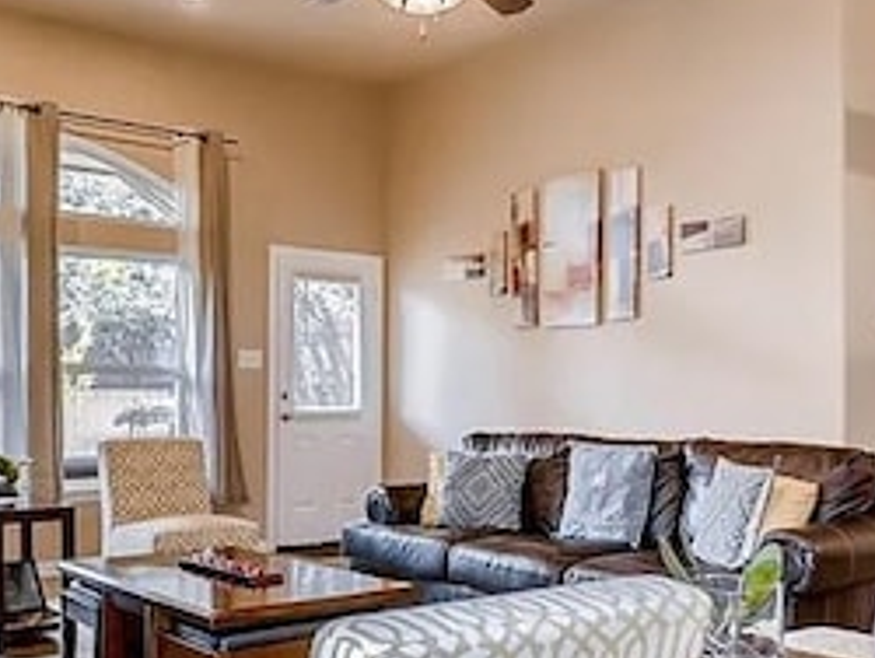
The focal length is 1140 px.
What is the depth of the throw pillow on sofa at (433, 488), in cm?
576.6
